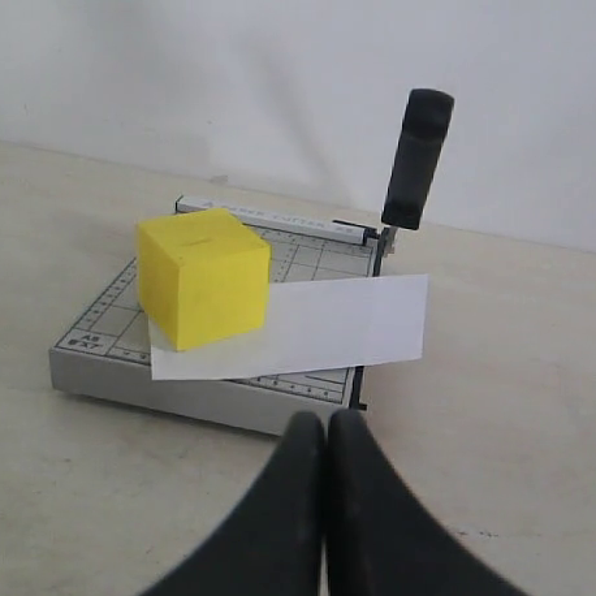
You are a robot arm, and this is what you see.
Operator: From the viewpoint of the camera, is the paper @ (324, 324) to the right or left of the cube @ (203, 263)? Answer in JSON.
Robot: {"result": "right"}
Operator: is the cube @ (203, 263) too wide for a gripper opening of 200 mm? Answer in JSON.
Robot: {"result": false}
